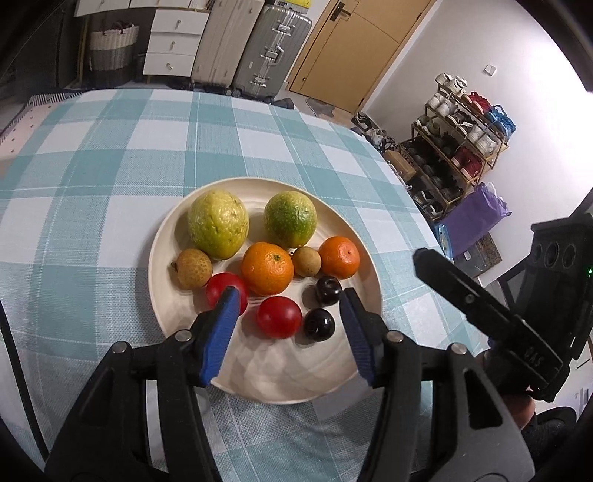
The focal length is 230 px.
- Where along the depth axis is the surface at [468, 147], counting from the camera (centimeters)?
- 124.9cm.
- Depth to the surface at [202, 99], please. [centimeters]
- 36.2cm.
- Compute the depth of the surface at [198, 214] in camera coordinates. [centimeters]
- 16.8cm.
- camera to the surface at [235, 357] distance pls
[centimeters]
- 15.9cm.
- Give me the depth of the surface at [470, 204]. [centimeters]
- 125.0cm.
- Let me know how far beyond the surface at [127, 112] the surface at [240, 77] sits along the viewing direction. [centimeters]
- 115.4cm.
